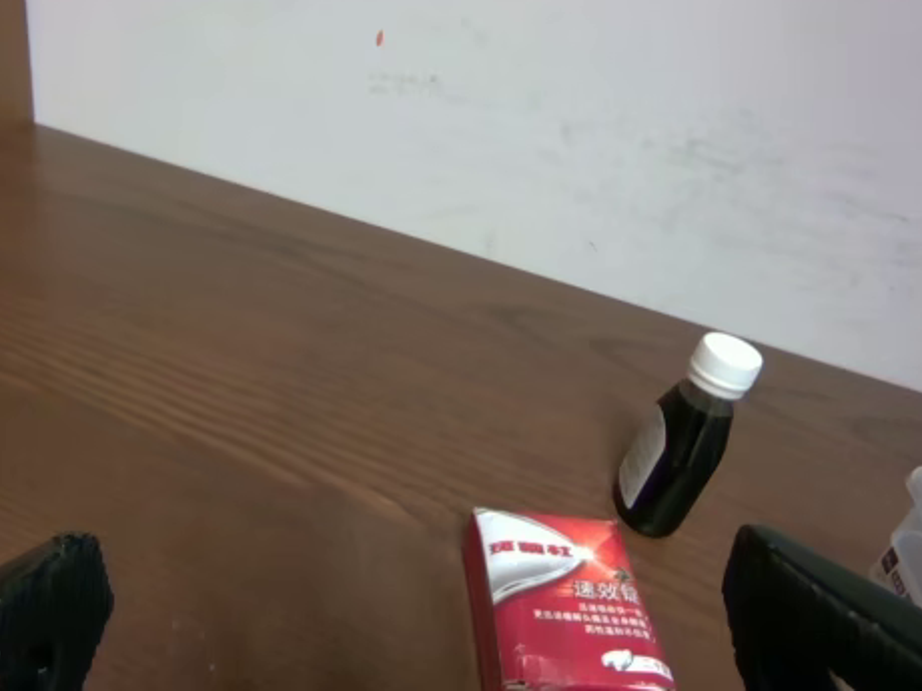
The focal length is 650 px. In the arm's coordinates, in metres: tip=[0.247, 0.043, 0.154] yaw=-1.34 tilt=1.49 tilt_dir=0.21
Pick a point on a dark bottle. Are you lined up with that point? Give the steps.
Dark bottle: at (680, 443)
Spot straight below the gripper: below the image
Error right in the image ~ 0.170 m
Error up in the image ~ 0.188 m
Image right, in the arm's axes = (cos(yaw), sin(yaw)) = (cos(-1.34), sin(-1.34)) = (0.229, -0.973)
Image up, in the arm's axes = (-sin(yaw), cos(yaw)) = (0.973, 0.229)
Move = error right * image right + error up * image up = 0.170 * (0.229, -0.973) + 0.188 * (0.973, 0.229) = (0.222, -0.122) m
Target = tip + move = (0.247, 0.043) + (0.222, -0.122) = (0.469, -0.079) m
Length of the move = sqrt(0.222**2 + (-0.122)**2) = 0.253 m
Lined up (within 0.02 m)? 0.253 >= 0.02, so no
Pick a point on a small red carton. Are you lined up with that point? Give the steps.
Small red carton: at (564, 627)
Spot straight below the gripper: below the image
Error right in the image ~ 0.094 m
Error up in the image ~ 0.090 m
Image right, in the arm's axes = (cos(yaw), sin(yaw)) = (cos(-1.34), sin(-1.34)) = (0.229, -0.973)
Image up, in the arm's axes = (-sin(yaw), cos(yaw)) = (0.973, 0.229)
Move = error right * image right + error up * image up = 0.094 * (0.229, -0.973) + 0.090 * (0.973, 0.229) = (0.109, -0.071) m
Target = tip + move = (0.247, 0.043) + (0.109, -0.071) = (0.356, -0.028) m
Length of the move = sqrt(0.109**2 + (-0.071)**2) = 0.130 m
Lined up (within 0.02 m)? 0.130 >= 0.02, so no
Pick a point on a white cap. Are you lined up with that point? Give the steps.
White cap: at (724, 361)
Spot straight below the gripper: below the image
Error right in the image ~ 0.171 m
Error up in the image ~ 0.193 m
Image right, in the arm's axes = (cos(yaw), sin(yaw)) = (cos(-1.34), sin(-1.34)) = (0.229, -0.973)
Image up, in the arm's axes = (-sin(yaw), cos(yaw)) = (0.973, 0.229)
Move = error right * image right + error up * image up = 0.171 * (0.229, -0.973) + 0.193 * (0.973, 0.229) = (0.227, -0.122) m
Target = tip + move = (0.247, 0.043) + (0.227, -0.122) = (0.474, -0.079) m
Length of the move = sqrt(0.227**2 + (-0.122)**2) = 0.258 m
Lined up (within 0.02 m)? 0.258 >= 0.02, so no
